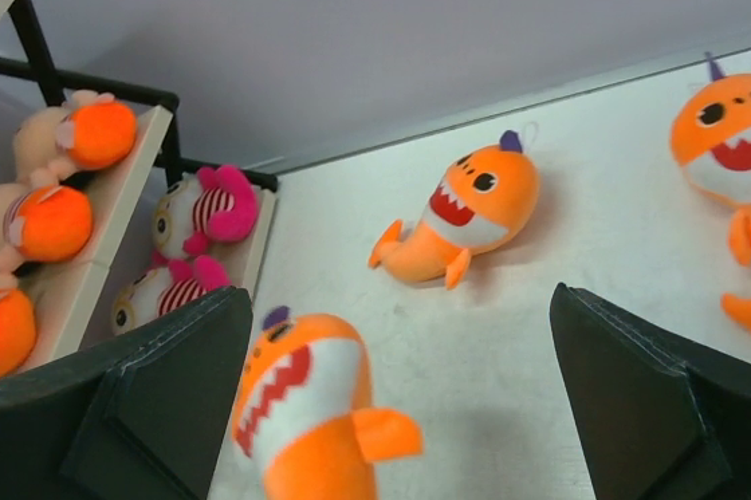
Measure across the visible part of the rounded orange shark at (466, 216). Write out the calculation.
True span ~ 19.5 cm
Endpoints: (403, 280), (526, 157)
Span in the image = sqrt((526 - 403)**2 + (280 - 157)**2) = 174 px
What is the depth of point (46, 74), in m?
0.66
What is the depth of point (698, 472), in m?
0.08
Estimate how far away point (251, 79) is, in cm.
74.9
